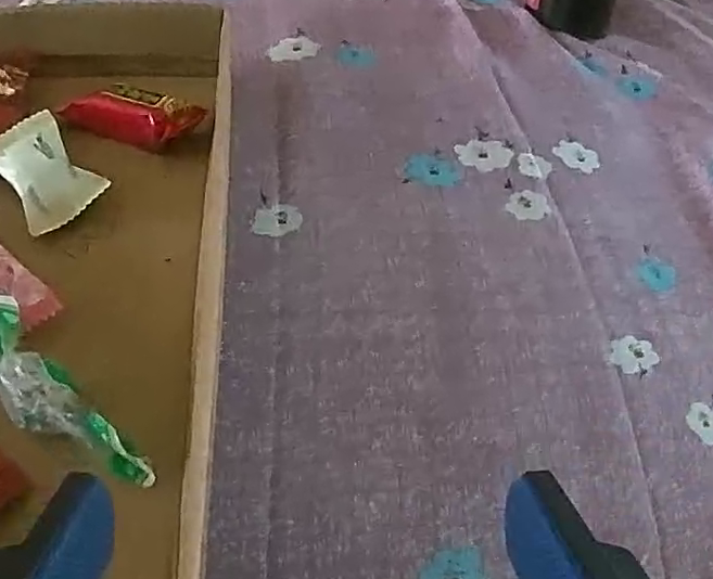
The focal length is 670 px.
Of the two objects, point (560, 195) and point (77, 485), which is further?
point (560, 195)

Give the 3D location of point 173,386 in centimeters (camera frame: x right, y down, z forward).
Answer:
(-5.5, 2.9, 19.4)

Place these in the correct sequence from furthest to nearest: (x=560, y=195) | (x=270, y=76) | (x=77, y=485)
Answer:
(x=270, y=76) > (x=560, y=195) > (x=77, y=485)

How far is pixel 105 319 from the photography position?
0.205 metres

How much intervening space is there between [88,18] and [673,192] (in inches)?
11.47

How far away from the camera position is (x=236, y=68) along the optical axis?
313 millimetres

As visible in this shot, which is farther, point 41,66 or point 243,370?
point 41,66

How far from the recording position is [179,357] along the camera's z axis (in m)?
0.201

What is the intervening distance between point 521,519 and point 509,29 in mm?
341

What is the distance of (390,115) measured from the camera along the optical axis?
0.304m

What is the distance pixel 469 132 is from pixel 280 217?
0.109 metres

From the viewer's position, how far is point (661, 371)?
22.9 cm

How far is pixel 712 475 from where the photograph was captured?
20.1 centimetres

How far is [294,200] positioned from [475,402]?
10.7cm

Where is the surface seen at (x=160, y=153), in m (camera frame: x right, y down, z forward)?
(-0.080, -0.056, 0.261)

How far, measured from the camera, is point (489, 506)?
0.608 ft

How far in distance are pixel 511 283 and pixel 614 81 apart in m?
0.193

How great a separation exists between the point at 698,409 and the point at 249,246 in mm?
175

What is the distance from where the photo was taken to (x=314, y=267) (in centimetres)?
23.8

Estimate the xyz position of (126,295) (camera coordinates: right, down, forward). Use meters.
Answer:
(-0.076, 0.002, 0.213)

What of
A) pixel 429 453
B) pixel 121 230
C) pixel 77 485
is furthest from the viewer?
pixel 121 230

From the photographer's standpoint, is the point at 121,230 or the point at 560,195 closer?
the point at 121,230

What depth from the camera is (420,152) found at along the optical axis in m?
0.291
